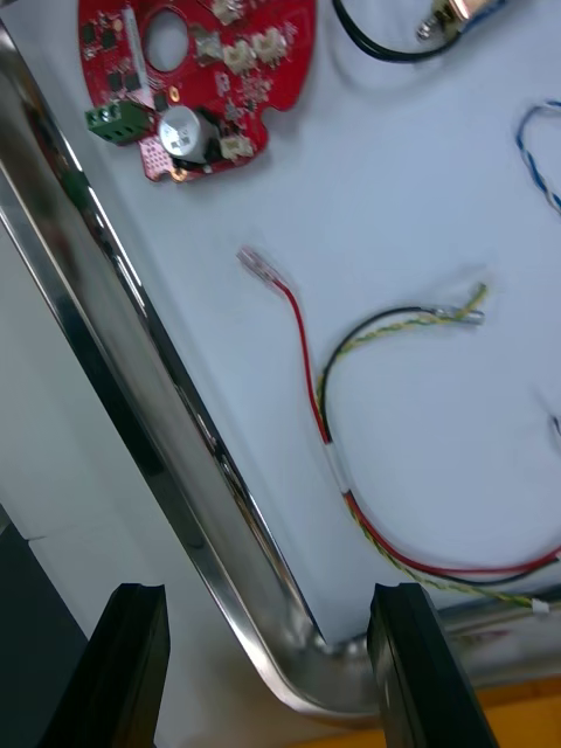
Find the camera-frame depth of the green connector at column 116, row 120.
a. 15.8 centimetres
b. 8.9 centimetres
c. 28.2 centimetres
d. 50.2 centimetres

a.

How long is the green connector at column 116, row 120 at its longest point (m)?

0.022 metres

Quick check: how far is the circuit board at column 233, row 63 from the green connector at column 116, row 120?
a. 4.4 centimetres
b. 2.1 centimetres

a.

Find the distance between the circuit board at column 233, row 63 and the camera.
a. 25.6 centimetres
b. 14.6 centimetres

b.

